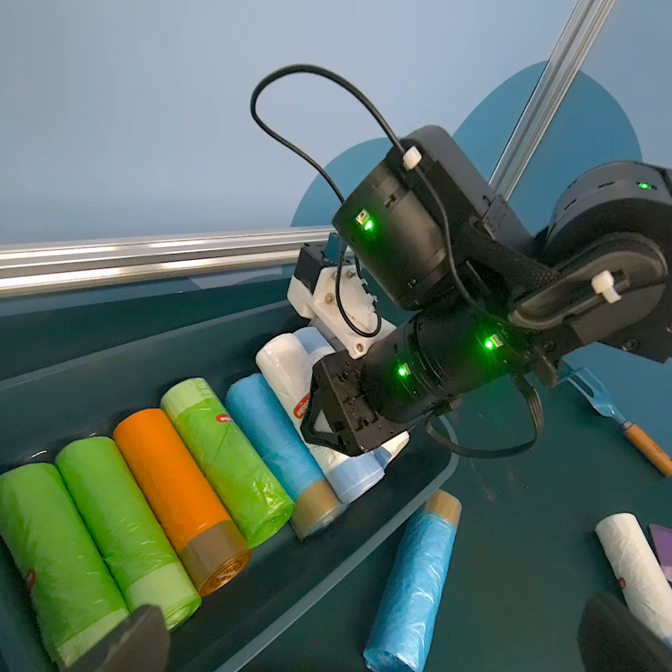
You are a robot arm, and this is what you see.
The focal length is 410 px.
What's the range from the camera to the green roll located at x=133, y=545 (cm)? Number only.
27.6
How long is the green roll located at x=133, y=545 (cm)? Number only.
14.7
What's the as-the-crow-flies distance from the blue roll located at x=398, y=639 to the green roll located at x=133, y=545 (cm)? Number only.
19.5
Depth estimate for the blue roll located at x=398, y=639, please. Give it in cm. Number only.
29.8
